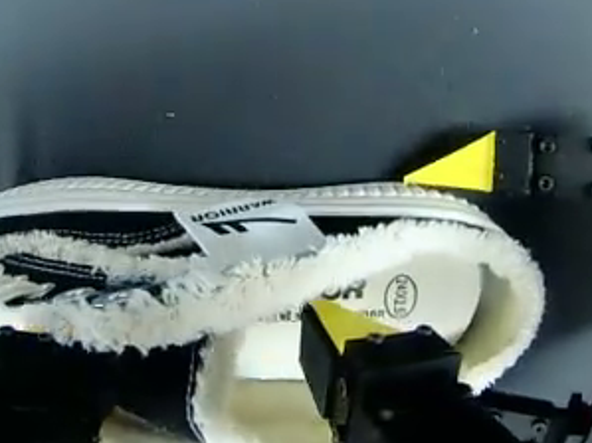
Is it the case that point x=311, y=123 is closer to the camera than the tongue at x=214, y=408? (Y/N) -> N
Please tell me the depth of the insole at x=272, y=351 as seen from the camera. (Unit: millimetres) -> 154 millimetres
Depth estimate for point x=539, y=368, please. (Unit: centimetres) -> 17.5 centimetres
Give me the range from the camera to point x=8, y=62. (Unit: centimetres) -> 15.6 centimetres
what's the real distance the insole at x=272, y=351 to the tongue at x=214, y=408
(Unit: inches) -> 2.0 inches
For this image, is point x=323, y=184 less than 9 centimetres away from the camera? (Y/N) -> N
